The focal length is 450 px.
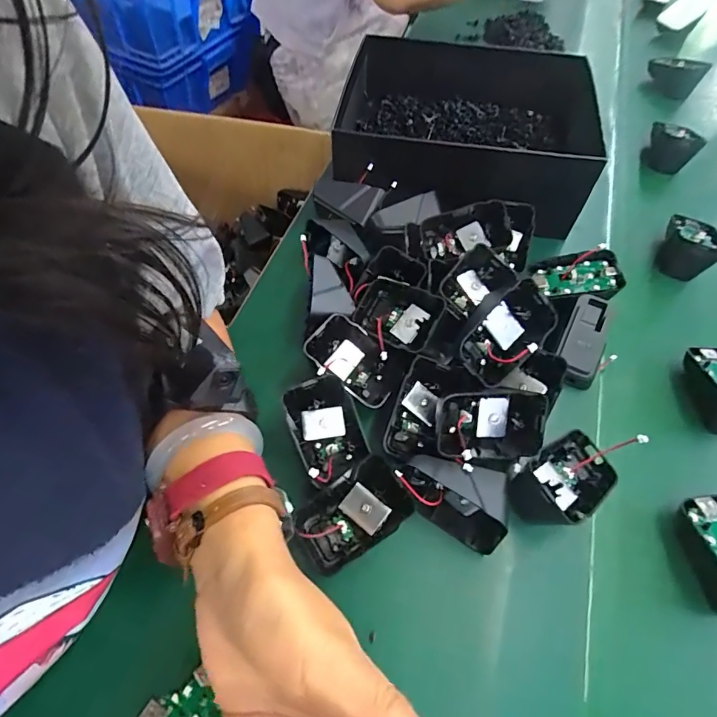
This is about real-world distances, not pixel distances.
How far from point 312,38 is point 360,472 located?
74.7 centimetres

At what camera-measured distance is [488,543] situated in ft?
0.924

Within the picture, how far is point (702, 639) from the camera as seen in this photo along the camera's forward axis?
0.278 m

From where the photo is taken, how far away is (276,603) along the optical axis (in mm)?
178

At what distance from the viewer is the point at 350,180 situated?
1.374 ft

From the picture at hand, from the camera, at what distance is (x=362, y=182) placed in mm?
410

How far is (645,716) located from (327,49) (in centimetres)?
89.3

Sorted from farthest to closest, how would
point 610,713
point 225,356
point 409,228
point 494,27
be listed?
1. point 494,27
2. point 409,228
3. point 610,713
4. point 225,356

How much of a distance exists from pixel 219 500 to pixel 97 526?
52 mm

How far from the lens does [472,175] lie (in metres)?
0.394

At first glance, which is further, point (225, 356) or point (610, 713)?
point (610, 713)

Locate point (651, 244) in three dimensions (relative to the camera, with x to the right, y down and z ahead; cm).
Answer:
(29.9, -11.7, 46.0)

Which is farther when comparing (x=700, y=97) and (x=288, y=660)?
(x=700, y=97)

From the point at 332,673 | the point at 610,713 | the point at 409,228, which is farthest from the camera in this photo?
the point at 409,228

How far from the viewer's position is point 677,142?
1.657ft

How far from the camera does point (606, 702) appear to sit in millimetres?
277

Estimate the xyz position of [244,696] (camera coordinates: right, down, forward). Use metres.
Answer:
(-0.050, 0.148, 0.198)

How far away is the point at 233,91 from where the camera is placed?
1.145 m

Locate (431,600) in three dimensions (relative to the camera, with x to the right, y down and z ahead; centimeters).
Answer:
(4.6, 15.2, 28.3)

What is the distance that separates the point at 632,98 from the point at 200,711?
0.858 meters

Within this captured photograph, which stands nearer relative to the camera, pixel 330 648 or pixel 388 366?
pixel 330 648

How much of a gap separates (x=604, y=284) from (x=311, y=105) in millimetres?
658

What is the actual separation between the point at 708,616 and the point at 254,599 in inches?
11.30
